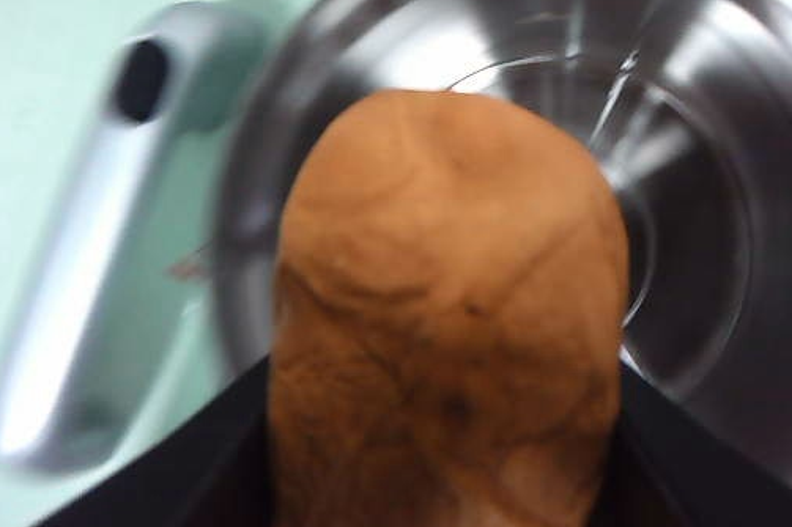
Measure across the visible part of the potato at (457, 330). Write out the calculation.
Real span ≈ 4.2 cm
Edges: (275, 324), (621, 337)
Apparent span = sqrt((621 - 275)^2 + (337 - 324)^2) = 346 px
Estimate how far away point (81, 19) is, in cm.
22.7
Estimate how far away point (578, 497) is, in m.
0.08
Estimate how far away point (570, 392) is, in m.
0.08
